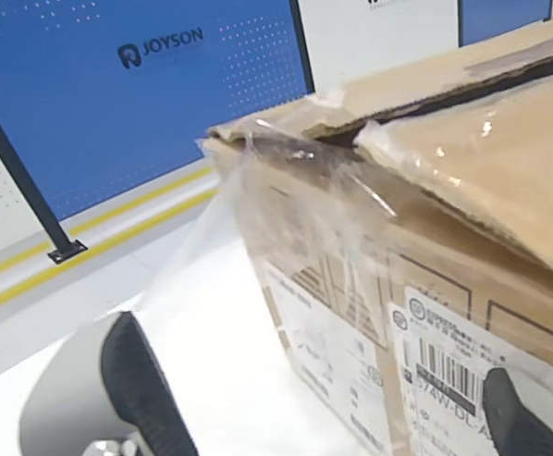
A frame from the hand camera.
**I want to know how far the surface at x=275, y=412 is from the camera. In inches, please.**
10.9 in

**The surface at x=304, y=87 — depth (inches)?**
102.8 in

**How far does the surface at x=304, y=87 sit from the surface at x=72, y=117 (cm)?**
118.4 cm

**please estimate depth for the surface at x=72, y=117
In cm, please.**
200.6 cm

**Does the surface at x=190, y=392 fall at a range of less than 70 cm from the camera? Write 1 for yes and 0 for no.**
1

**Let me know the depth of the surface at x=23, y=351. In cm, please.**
151.3 cm

